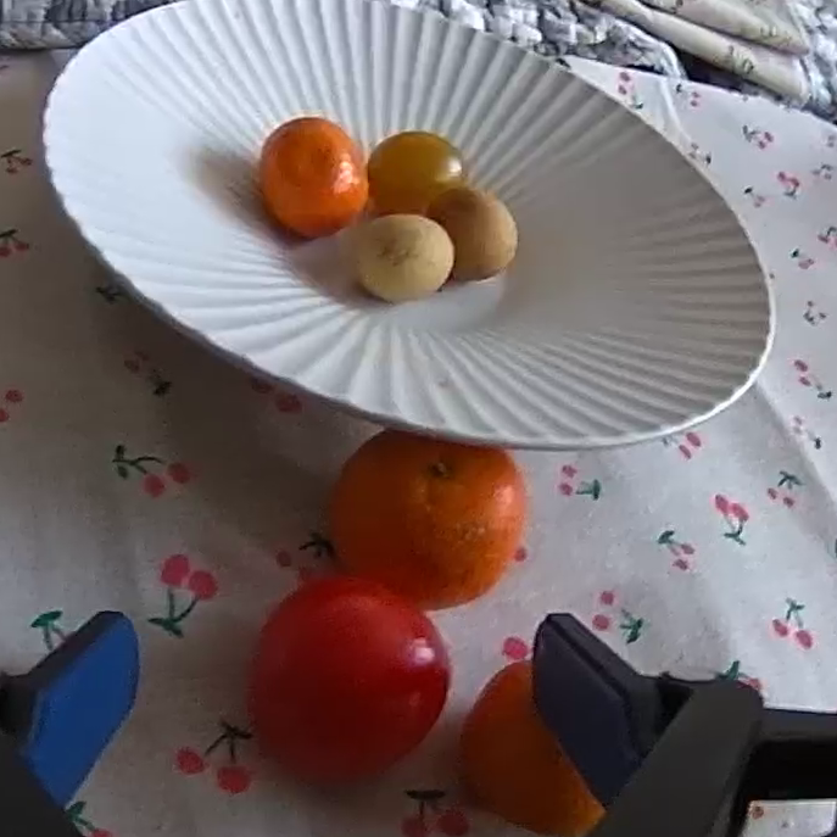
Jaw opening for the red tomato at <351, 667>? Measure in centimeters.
3.6 cm
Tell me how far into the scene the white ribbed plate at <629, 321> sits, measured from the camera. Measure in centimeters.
25.0 cm
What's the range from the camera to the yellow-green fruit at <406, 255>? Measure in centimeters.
24.3 cm
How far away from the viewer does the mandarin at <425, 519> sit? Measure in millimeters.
182 mm
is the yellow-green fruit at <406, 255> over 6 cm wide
nope
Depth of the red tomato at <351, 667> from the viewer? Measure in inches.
6.2 in
